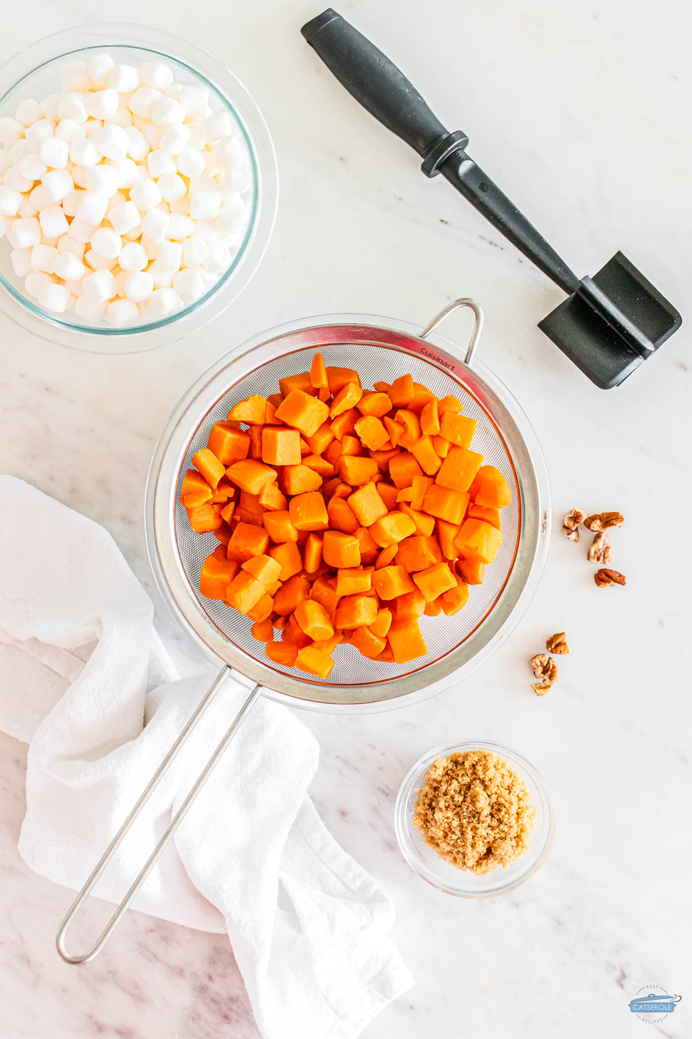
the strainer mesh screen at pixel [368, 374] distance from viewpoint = 0.517 meters.
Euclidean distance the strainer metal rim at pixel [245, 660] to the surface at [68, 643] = 0.098 meters.
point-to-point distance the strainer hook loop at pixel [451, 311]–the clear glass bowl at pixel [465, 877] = 0.303 meters.
